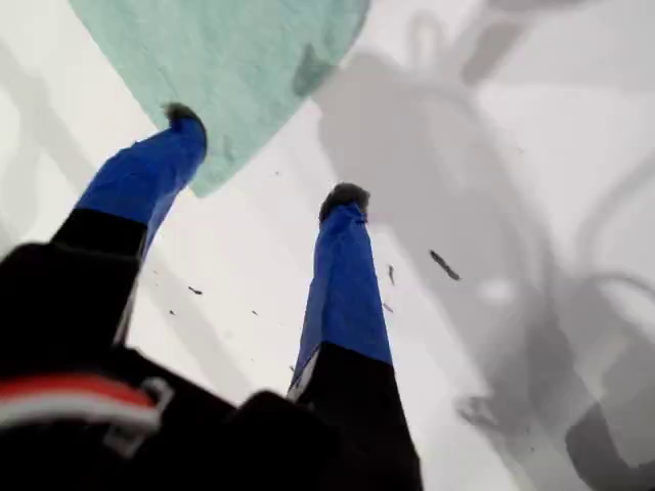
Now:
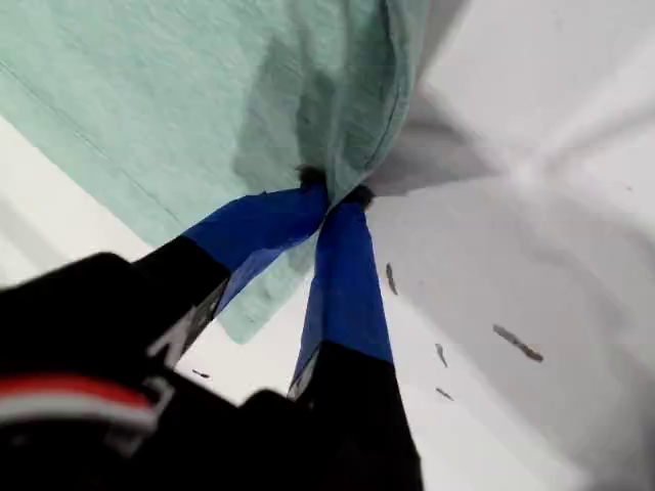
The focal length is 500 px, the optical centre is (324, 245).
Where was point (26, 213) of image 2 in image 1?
[49, 115]
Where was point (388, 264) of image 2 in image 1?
hidden
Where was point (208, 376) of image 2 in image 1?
[191, 291]
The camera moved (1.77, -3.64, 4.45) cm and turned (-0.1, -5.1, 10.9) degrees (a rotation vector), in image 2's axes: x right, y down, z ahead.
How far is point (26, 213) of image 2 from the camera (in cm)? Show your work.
Match in image 1: (49, 115)
Lens distortion: small
With the camera's turn undone = (49, 115) rotated by (0.1, 5.1, -10.9) degrees = (86, 168)
Parallax in x = 86 − 26 = 60 px
Pixels from centre = 86 − 324 = -238 px
Depth = (focal length × move right − pixels from centre × move ahead) ÷ parallax = (500 × 1.77 − (-238) × 4.45) ÷ 60 = (885 − (-1059.1)) ÷ 60 = 1944.1 ÷ 60 = 32.4 cm
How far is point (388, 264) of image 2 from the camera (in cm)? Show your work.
Match in image 1: hidden, so can't triangulate
Depth by eye ≈ 19.7 cm
